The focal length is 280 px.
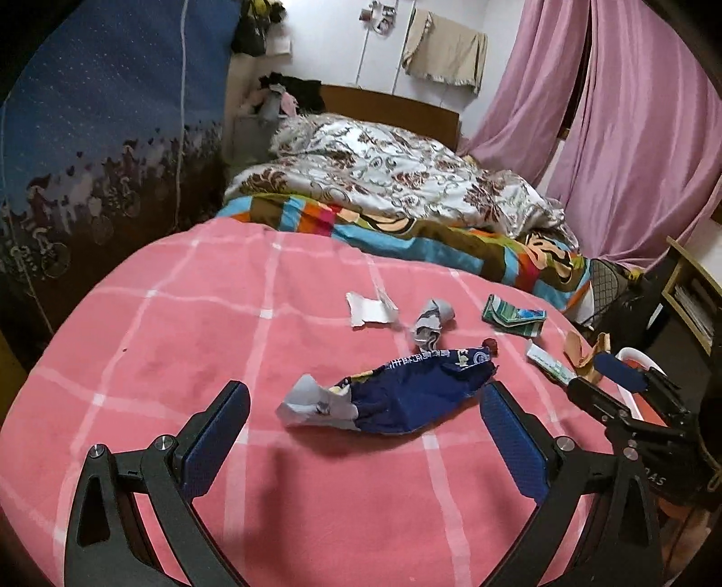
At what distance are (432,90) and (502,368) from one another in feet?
9.06

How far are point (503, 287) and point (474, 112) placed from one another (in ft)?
8.29

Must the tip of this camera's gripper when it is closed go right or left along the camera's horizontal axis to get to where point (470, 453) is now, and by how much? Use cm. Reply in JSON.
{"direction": "right", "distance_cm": 6.6}

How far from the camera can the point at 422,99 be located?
2034 mm

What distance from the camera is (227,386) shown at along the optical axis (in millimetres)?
100

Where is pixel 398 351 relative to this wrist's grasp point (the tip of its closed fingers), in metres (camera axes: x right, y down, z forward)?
(0.027, 0.000, 0.070)

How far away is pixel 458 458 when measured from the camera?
13.8cm

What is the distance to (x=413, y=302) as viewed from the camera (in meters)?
0.26

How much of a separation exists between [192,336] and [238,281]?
0.07 metres

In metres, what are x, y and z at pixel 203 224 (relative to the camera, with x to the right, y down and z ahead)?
(-0.211, -0.105, 0.312)

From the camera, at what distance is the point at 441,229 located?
64.9 centimetres

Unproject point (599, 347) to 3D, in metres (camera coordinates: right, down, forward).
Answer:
(0.235, 0.043, 0.199)

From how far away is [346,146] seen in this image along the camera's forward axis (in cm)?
108.6

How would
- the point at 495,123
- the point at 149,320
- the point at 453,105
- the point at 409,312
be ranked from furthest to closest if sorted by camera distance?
the point at 453,105
the point at 495,123
the point at 409,312
the point at 149,320

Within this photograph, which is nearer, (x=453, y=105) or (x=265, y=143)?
(x=265, y=143)

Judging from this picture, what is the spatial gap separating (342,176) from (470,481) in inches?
36.45

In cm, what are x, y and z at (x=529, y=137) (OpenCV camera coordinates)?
(95.3, -95.9, 116.0)

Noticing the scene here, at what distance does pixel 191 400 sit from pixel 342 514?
0.339ft

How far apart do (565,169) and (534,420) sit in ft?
5.34

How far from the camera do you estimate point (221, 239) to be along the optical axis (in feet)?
0.90

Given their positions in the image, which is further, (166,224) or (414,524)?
(166,224)

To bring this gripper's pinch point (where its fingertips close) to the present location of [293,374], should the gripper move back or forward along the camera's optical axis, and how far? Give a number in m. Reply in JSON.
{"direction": "forward", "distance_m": 0.036}

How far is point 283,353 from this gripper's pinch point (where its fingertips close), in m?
0.07

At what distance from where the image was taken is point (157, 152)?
0.69 m

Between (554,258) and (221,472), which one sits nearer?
(221,472)

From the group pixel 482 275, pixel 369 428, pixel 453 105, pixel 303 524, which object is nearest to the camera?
pixel 303 524

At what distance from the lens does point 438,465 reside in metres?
0.13
